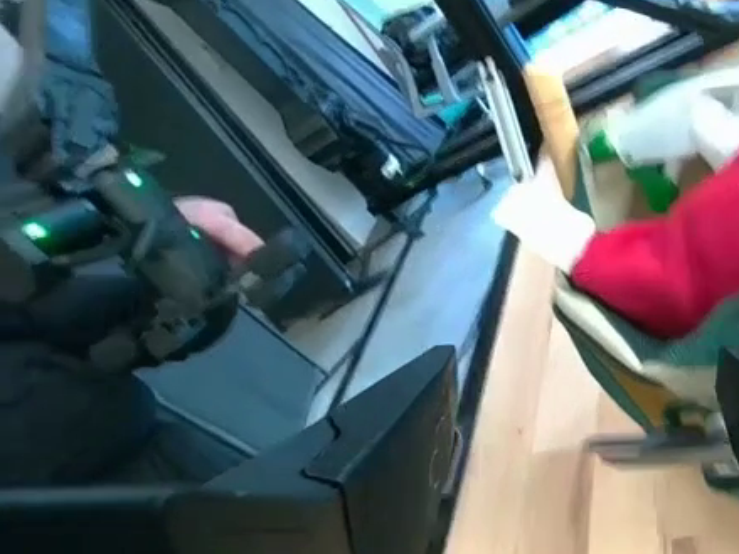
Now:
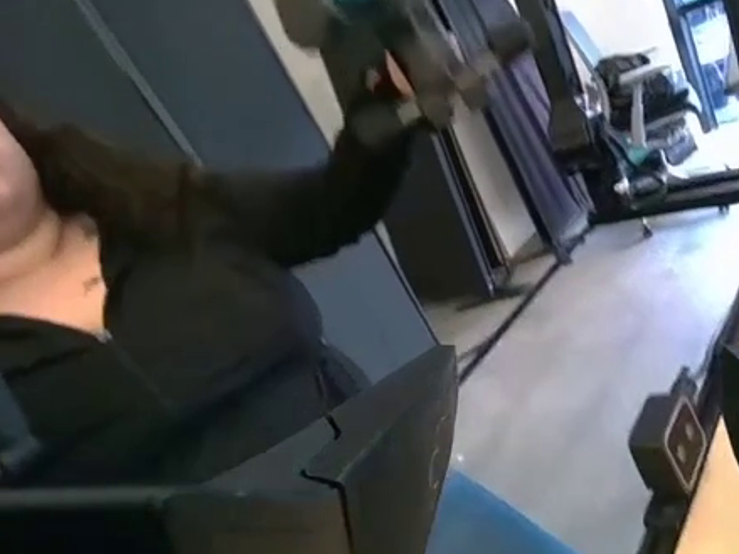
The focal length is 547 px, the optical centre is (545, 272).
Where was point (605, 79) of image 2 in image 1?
[396, 40]
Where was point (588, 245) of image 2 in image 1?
[435, 211]
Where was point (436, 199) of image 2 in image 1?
[258, 211]
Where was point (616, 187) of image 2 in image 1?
[385, 170]
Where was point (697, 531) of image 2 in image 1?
[461, 528]
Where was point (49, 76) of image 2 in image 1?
out of view
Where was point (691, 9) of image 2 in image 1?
out of view
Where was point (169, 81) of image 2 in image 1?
out of view
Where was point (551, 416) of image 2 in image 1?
hidden
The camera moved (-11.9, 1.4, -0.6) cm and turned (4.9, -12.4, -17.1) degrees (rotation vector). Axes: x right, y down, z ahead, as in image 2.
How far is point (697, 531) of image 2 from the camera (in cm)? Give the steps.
Same point in image 1: (461, 528)
Lens distortion: small
With the camera's turn undone = (461, 528) rotated by (-4.9, 12.4, 17.1) degrees = (498, 560)
Shift in x = 498 - 697 = -199 px
Pixels from centre = 498 - 545 = -47 px
Depth = (focal length × move right - pixels from centre × move ahead) / shift = (547 × (-11.9) - (-47) × (-0.6)) / (-199) = (-6509.3 - 28.2) / (-199) = -6537.5 / (-199) = 32.9 cm
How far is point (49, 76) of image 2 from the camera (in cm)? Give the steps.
Same point in image 1: out of view, so can't triangulate
Estimated depth ≈ 137.8 cm
